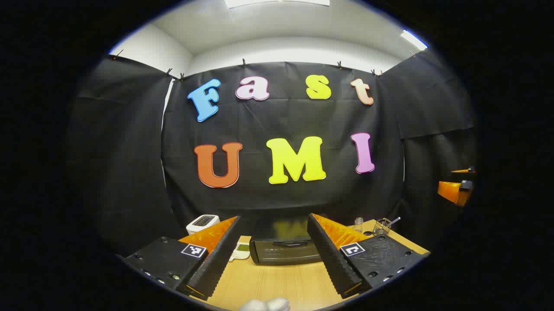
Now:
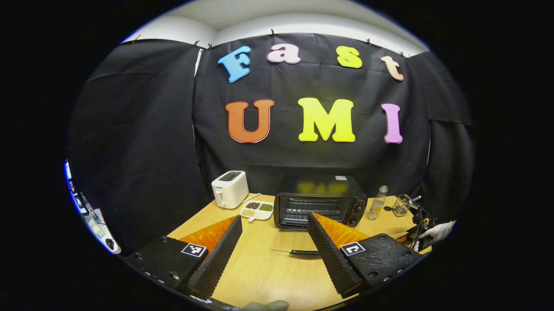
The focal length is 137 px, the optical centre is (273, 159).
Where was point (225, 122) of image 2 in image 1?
[195, 166]
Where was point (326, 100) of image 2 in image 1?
[294, 139]
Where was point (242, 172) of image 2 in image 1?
[215, 217]
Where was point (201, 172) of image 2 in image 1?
[175, 215]
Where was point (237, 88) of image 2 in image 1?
[205, 128]
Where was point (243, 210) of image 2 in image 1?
hidden
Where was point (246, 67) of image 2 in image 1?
[214, 104]
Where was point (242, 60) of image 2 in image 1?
[211, 96]
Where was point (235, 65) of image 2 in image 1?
[204, 101]
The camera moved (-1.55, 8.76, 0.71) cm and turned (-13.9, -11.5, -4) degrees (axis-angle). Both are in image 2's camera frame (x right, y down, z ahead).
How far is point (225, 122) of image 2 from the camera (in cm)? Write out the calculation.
In image 1: (195, 166)
Lens distortion: too large to triangulate
Estimated depth ≈ 77.1 cm
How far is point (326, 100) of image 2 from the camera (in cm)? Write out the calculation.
In image 1: (294, 139)
Lens distortion: too large to triangulate
Estimated depth ≈ 67.3 cm
